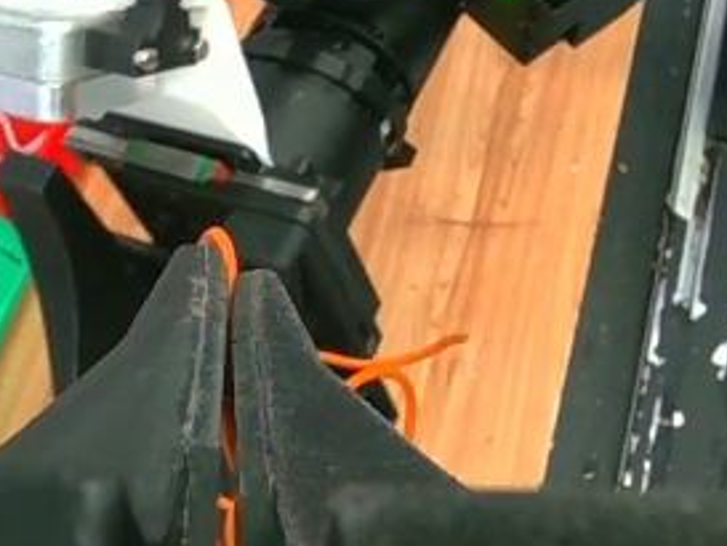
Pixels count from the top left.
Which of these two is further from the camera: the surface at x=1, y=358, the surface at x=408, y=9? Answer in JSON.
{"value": "surface at x=1, y=358"}
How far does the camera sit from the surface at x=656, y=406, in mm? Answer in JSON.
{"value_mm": 639}
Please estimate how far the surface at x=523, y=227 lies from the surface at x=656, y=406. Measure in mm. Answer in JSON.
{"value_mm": 120}
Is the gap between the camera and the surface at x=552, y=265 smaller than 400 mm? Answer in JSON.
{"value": false}
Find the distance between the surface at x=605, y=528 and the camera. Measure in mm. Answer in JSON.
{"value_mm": 36}
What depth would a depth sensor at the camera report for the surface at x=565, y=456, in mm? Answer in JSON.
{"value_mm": 631}
